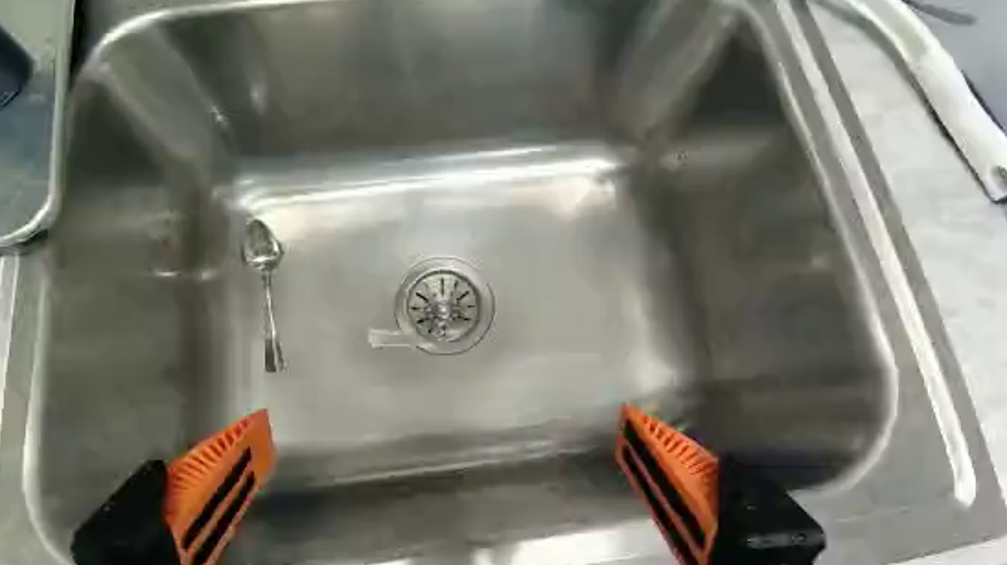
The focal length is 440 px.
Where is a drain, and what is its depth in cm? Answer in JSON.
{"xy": [442, 308], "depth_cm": 50.2}
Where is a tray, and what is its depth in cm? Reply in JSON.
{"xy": [39, 159], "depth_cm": 29.5}
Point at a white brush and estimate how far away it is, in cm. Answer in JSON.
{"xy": [893, 30], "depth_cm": 32.9}
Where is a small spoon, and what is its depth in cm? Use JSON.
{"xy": [271, 288], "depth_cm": 49.7}
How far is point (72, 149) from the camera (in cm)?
30.3
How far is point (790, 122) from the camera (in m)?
0.333
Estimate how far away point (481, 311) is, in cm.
50.2
